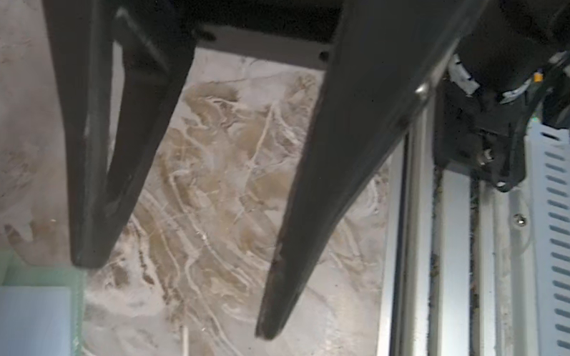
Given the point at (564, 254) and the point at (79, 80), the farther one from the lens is the point at (564, 254).
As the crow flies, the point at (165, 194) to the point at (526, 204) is 0.282 m.
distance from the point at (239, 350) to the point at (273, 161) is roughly 0.139 m
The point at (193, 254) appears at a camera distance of 0.320 m.
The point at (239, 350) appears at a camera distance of 0.299 m.
